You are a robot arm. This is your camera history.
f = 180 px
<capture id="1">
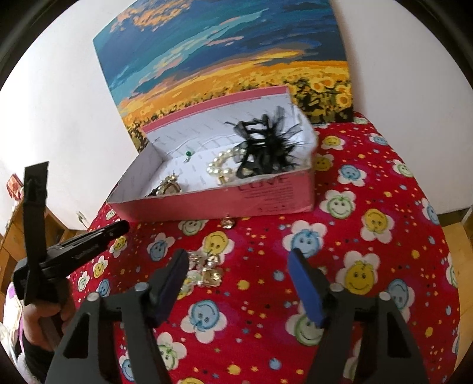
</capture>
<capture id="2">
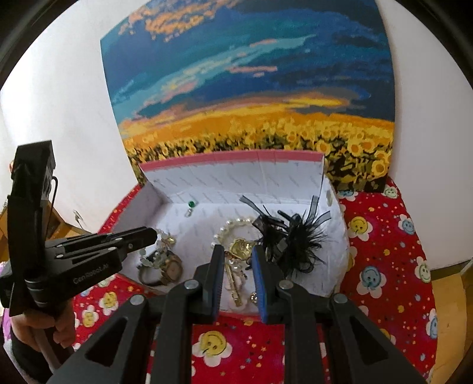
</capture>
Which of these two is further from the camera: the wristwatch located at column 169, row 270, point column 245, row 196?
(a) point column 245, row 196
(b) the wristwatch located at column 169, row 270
a

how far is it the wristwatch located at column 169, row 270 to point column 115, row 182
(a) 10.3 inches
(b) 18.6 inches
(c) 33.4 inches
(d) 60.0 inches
b

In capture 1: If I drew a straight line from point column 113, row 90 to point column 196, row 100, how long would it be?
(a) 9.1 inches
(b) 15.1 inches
a

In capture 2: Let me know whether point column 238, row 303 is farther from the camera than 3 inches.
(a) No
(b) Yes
b

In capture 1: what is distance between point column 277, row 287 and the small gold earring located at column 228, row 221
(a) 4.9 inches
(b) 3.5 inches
b

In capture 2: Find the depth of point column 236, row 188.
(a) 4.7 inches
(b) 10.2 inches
b

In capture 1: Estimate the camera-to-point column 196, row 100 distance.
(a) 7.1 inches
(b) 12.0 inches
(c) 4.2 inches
b

